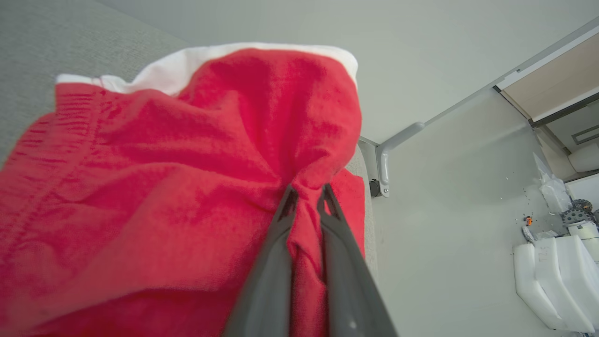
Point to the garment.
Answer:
[187, 187]

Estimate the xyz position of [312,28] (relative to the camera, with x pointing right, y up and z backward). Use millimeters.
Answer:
(30, 299, -495)

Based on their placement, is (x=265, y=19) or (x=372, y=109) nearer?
(x=265, y=19)

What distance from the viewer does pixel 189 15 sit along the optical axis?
479mm

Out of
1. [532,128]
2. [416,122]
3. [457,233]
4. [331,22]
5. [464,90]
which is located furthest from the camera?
[532,128]

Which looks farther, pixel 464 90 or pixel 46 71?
pixel 464 90

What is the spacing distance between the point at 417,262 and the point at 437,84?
677 millimetres

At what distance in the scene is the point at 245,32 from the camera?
20.18 inches

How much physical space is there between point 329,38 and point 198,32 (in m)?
0.29

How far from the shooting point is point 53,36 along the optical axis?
0.527ft

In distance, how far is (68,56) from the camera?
161 mm

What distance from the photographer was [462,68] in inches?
21.65

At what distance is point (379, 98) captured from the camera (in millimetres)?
655

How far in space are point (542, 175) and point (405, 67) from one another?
9.471 ft

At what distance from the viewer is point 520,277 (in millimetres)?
1263

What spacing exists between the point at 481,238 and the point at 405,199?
2.207ft

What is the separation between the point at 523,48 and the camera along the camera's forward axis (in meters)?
0.49

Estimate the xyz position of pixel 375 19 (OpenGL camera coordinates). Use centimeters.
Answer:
(15.6, 30.3, -46.8)
